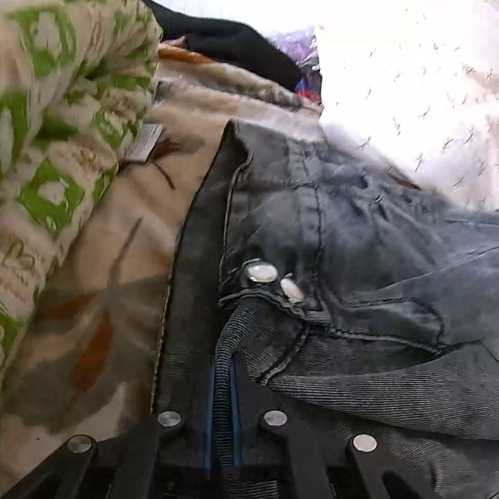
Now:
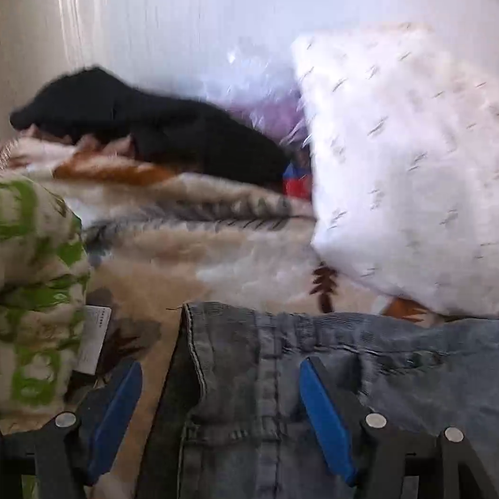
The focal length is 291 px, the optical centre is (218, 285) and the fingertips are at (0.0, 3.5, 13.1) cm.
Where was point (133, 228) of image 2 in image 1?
[184, 86]
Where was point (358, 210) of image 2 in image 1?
[355, 101]
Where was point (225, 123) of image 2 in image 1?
[259, 39]
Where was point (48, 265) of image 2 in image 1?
[136, 67]
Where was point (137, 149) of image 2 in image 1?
[188, 46]
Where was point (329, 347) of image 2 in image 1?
[339, 163]
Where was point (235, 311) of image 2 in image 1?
[267, 132]
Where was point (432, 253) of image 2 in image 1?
[411, 136]
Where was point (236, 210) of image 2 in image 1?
[261, 95]
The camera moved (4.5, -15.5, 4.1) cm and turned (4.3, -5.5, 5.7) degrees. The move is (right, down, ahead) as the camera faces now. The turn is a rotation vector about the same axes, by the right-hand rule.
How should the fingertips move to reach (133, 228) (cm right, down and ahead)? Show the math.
Match in image 1: (184, 86)
Lens distortion: too large to triangulate
Estimated depth: about 26.5 cm
Right of the camera: about -8.0 cm
Down from the camera: about -5.4 cm
From the fingertips = (right, down, depth) - fingertips = (-8.0, -5.4, 26.5) - (0.0, 3.5, 13.1) = (-8.0, -8.9, 13.4) cm
Would the fingertips close on that exact spot? no
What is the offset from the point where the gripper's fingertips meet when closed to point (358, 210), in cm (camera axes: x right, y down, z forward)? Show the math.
Match in image 1: (355, 101)
Lens distortion: too large to triangulate
Estimated depth: about 23.0 cm
Right of the camera: about 12.4 cm
Down from the camera: about -6.6 cm
From the fingertips = (right, down, depth) - fingertips = (12.4, -6.6, 23.0) - (0.0, 3.5, 13.1) = (12.4, -10.1, 9.9) cm
Would the fingertips close on that exact spot? no
